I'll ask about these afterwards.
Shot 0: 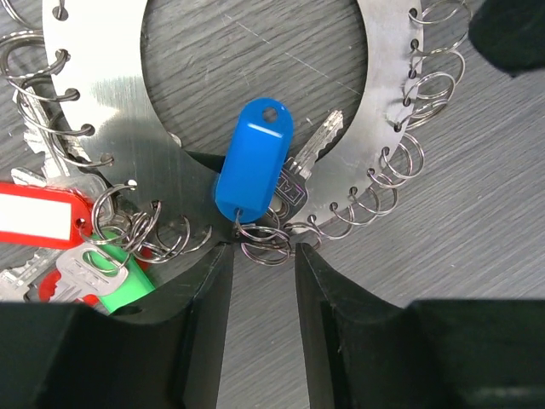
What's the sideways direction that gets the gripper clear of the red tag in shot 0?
Right.
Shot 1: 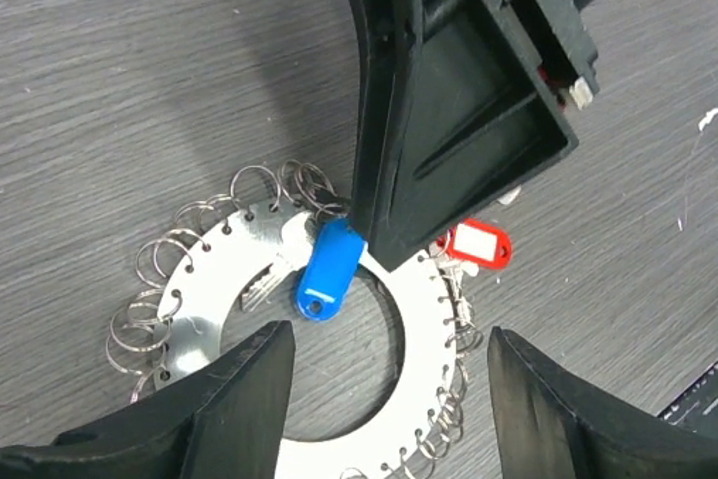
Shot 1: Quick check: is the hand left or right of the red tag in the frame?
Left.
